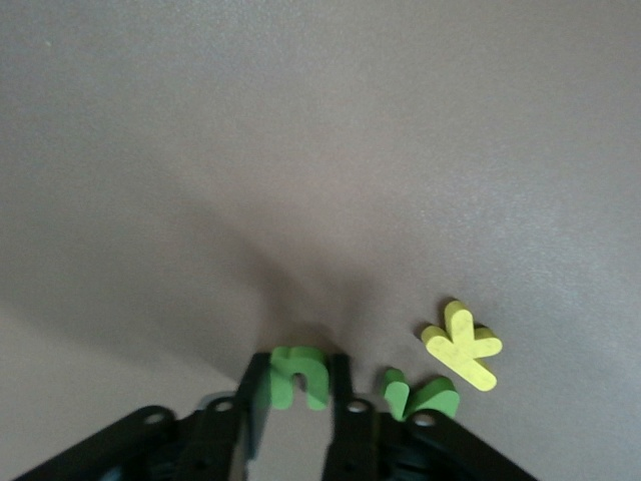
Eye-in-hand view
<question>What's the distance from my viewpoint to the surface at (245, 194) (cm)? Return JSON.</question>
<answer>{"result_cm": 13.8}</answer>
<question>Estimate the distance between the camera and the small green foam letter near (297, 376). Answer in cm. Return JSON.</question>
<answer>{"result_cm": 15.9}</answer>
